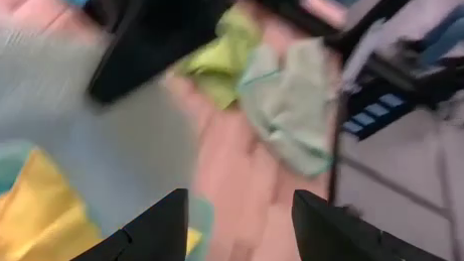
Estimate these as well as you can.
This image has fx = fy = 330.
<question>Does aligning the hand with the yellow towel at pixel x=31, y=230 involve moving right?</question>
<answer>No</answer>
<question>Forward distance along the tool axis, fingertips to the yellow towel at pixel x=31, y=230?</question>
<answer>Close to 17.4cm.</answer>
